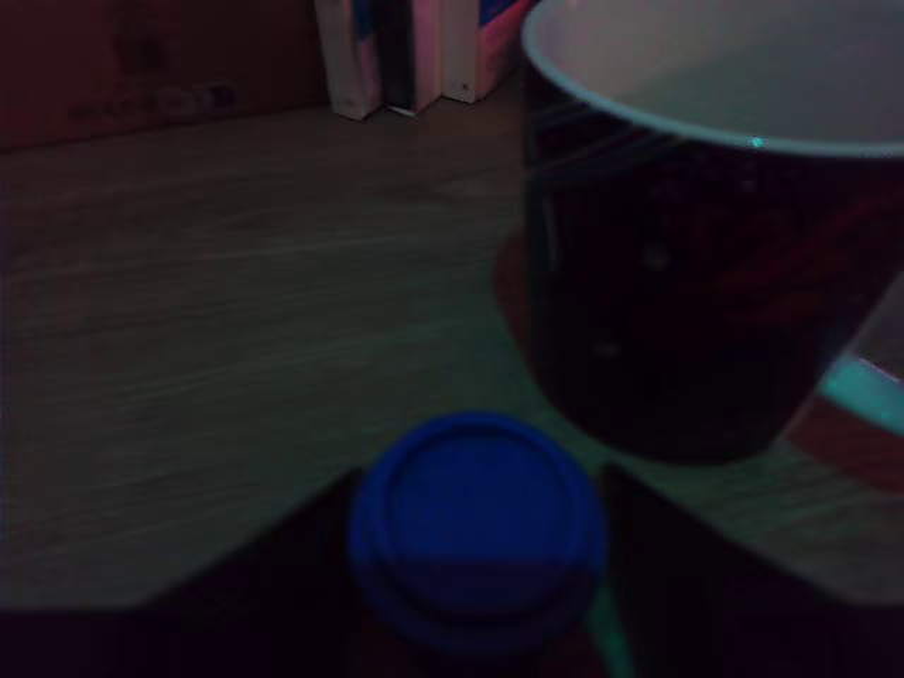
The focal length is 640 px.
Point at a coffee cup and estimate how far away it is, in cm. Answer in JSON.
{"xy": [692, 283], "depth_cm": 10.3}
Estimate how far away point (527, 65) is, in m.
0.109
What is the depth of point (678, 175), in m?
0.091
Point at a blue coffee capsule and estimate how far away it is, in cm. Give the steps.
Location: (479, 517)
Edge pixels: (394, 445), (559, 630)
Apparent size = √((559 − 394)² + (630 − 445)²) = 248 px
Actual size ≈ 3.3 cm
Depth = focal length × actual size ÷ apparent size = 640 × 3.3 ÷ 248 = 8.5 cm
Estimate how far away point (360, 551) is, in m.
0.089
